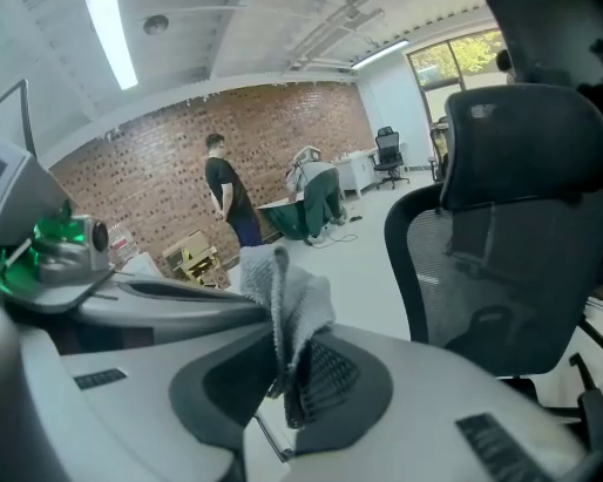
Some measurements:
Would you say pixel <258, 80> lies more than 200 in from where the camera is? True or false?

false

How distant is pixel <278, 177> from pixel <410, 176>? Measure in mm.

2856 mm

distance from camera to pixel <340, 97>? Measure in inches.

120.1 in

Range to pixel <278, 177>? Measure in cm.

263.2 cm

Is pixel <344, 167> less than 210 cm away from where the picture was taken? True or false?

false

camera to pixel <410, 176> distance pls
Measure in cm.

341.4 cm

